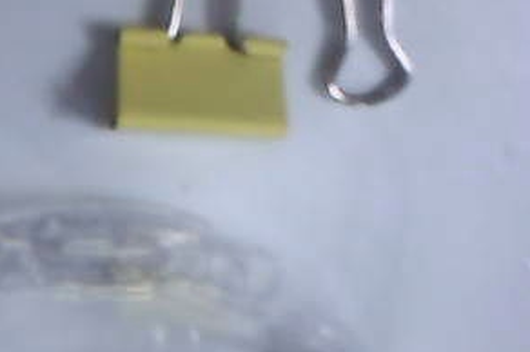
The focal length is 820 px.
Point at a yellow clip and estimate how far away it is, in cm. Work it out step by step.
Position in the image: (189, 84)
Edges: (118, 77), (281, 87)
Span in pixels = sqrt((281 - 118)^2 + (87 - 77)^2) = 163 px
Physical span: about 2.5 cm
Distance = focal length * physical span / span in pixels = 820 * 2.5 / 163 = 12.6 cm
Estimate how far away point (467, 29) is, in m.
0.135
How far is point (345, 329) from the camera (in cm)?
14.5
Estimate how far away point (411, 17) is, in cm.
13.2
